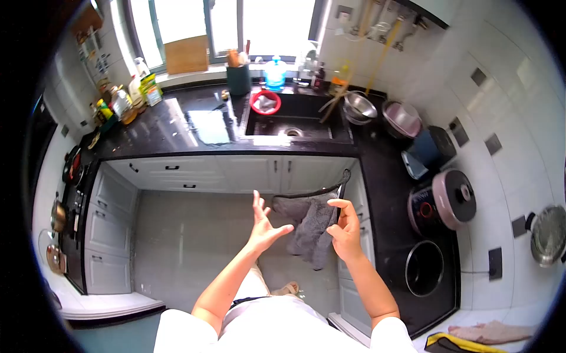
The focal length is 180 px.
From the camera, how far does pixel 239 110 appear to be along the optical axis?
42.99 inches

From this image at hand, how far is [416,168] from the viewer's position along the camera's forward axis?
2.803 feet

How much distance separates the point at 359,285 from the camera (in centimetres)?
33.9

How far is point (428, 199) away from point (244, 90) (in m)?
1.161

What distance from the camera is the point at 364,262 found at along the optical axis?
32.4cm

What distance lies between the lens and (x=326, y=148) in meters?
0.902

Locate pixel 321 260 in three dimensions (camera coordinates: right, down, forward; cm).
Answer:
(4.4, 19.6, 40.6)

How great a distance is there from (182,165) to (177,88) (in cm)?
57.7

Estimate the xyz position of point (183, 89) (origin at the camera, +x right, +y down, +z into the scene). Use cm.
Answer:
(-87.0, -66.2, 98.1)

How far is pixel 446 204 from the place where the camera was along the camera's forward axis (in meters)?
0.539

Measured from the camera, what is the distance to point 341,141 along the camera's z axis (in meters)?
0.953

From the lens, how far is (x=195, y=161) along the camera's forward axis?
3.216ft

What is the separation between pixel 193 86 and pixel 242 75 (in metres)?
0.417

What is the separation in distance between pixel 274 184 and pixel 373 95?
1.034m

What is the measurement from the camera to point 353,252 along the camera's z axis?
0.322 metres

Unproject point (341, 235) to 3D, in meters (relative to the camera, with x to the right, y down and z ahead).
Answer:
(0.071, 0.103, 0.321)
